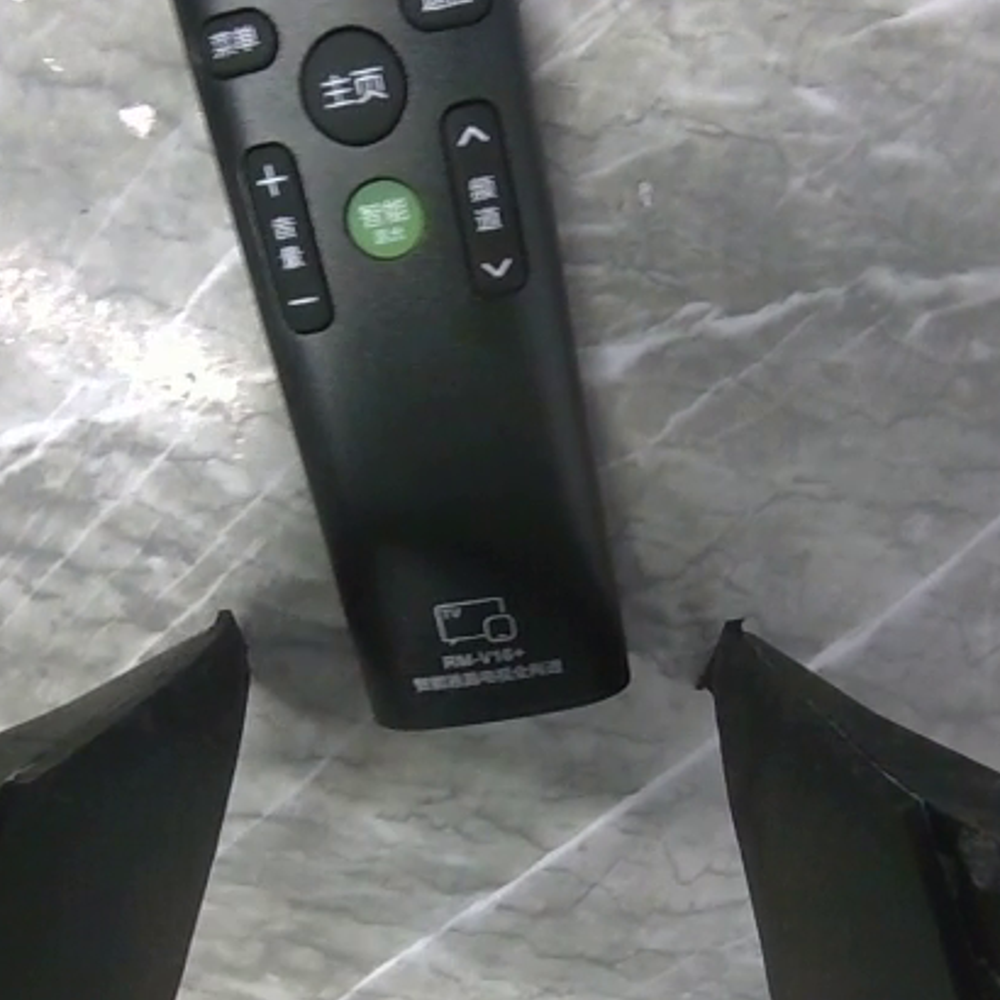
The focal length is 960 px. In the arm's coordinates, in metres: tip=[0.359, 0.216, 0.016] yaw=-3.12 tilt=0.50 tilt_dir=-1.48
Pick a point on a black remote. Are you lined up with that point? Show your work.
Black remote: pixel (362, 76)
Spot straight below the gripper: (474, 652)
Error right in the image ≈ -0.010 m
Error up in the image ≈ 0.080 m
Image right, in the arm's axes = (cos(yaw), sin(yaw)) = (cos(-3.12), sin(-3.12)) = (-1.000, -0.022)
Image up, in the arm's axes = (-sin(yaw), cos(yaw)) = (0.022, -1.000)
Move = error right · image right + error up · image up = -0.010 · (-1.000, -0.022) + 0.080 · (0.022, -1.000) = (0.012, -0.080) m
Goal = tip + move = (0.359, 0.216) + (0.012, -0.080) = (0.371, 0.136) m
Length of the move = √(0.012² + (-0.080)²) = 0.081 m
Lined up (within 0.02 m)? 0.081 ≥ 0.02, so no
